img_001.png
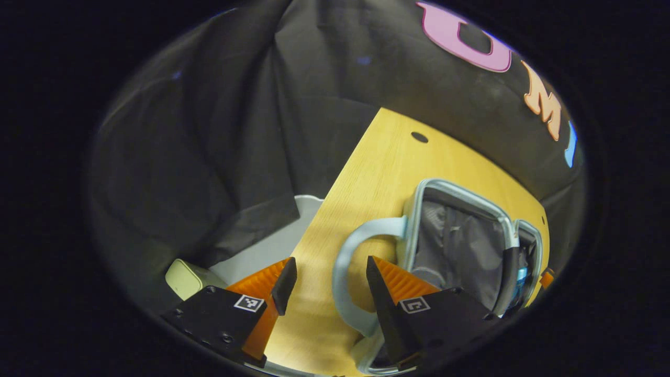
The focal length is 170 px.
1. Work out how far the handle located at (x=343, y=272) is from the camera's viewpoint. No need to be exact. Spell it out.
fifteen centimetres
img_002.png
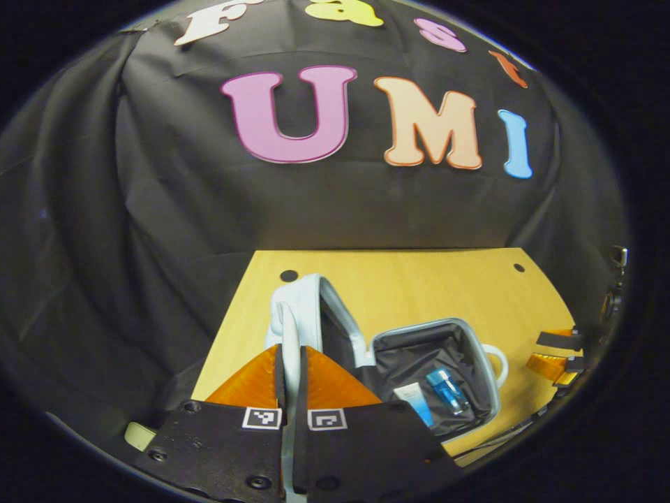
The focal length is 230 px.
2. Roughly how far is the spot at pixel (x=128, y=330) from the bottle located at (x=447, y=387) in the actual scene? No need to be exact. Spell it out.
eighty-six centimetres
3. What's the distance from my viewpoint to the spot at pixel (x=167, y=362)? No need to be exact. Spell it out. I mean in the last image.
fifty-six centimetres
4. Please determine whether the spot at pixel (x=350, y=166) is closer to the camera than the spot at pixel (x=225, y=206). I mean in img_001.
yes
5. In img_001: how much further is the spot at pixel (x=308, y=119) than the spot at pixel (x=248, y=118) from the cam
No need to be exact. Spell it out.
fourteen centimetres
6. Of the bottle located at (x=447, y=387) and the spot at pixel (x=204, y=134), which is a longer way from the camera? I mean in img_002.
the spot at pixel (x=204, y=134)
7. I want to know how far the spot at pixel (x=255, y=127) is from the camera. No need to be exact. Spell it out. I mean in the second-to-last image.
forty-five centimetres
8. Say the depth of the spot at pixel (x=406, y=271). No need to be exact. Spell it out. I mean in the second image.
sixty-five centimetres
